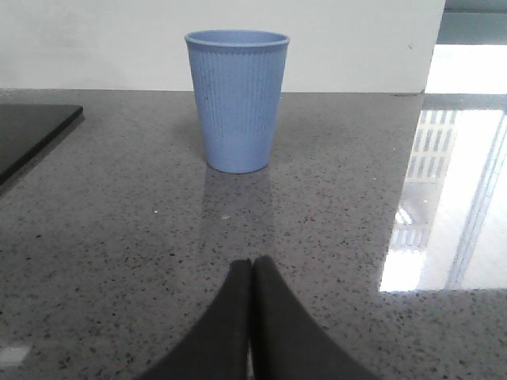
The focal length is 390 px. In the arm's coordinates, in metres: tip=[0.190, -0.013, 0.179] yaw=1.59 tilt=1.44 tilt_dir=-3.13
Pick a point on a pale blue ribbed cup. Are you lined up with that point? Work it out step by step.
Pale blue ribbed cup: pixel (235, 99)
Where the gripper would land if lowered vertically: below the image
Offset right in the image ≈ -0.016 m
Offset up in the image ≈ 0.198 m
Image right, in the arm's axes = (cos(yaw), sin(yaw)) = (cos(1.59), sin(1.59)) = (-0.019, 1.000)
Image up, in the arm's axes = (-sin(yaw), cos(yaw)) = (-1.000, -0.019)
Move = offset right * image right + offset up * image up = -0.016 * (-0.019, 1.000) + 0.198 * (-1.000, -0.019) = (-0.198, -0.020) m
Goal = tip + move = (0.190, -0.013) + (-0.198, -0.020) = (-0.008, -0.033) m
Distance to move = sqrt((-0.198)^2 + (-0.020)^2) = 0.199 m
Lined up (within 0.02 m)? 0.199 >= 0.02, so no
